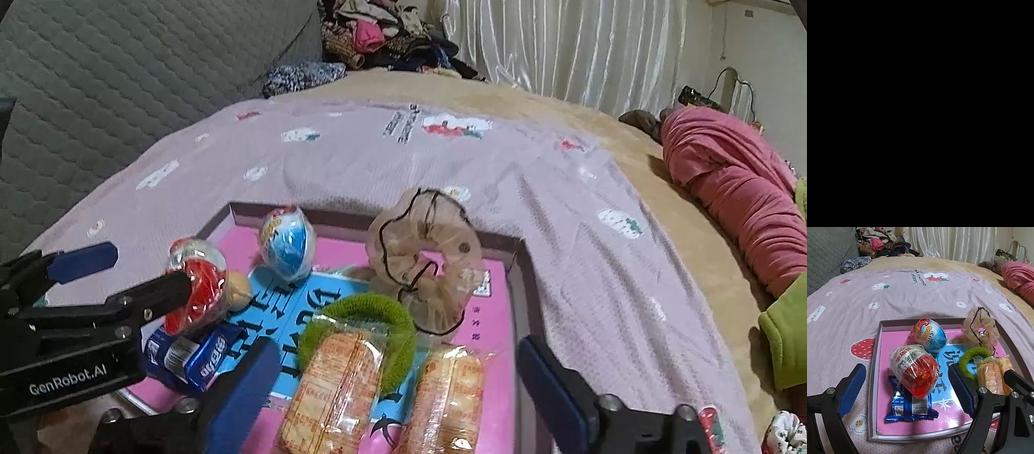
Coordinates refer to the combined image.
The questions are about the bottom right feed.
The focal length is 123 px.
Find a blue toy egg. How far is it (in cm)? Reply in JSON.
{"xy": [931, 336], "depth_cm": 20.9}
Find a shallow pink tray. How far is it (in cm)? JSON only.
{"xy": [878, 368], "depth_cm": 20.5}
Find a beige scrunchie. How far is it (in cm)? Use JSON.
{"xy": [979, 327], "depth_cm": 22.4}
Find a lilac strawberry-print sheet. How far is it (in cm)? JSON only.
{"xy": [890, 295], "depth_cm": 39.7}
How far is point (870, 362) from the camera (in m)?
0.220
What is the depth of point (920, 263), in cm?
90.5
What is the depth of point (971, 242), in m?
1.839
